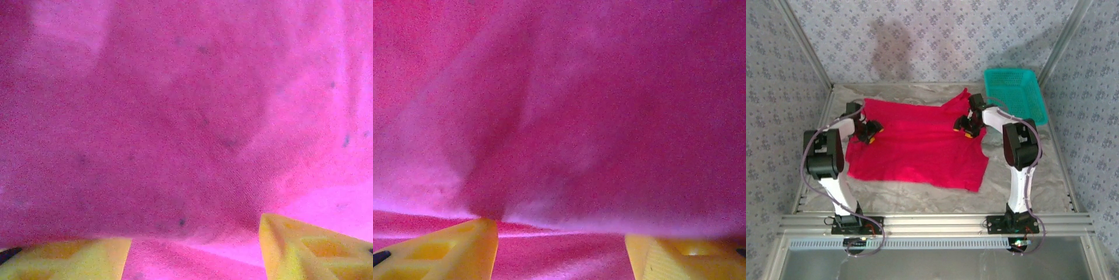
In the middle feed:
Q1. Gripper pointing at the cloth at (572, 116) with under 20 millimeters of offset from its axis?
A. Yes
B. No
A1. B

